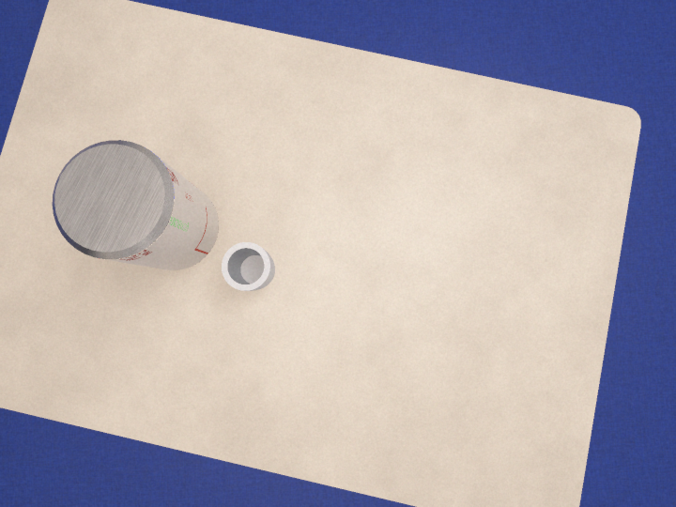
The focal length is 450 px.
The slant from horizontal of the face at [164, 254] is 90 deg.
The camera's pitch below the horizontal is 84 deg.
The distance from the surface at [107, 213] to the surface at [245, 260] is 122 mm.
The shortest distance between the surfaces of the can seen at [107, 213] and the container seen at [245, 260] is 22 mm.
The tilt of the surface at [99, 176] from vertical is 90 deg.
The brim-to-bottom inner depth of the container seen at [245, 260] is 37 mm.
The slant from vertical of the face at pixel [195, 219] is 0 deg.
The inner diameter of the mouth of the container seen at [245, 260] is 27 mm.
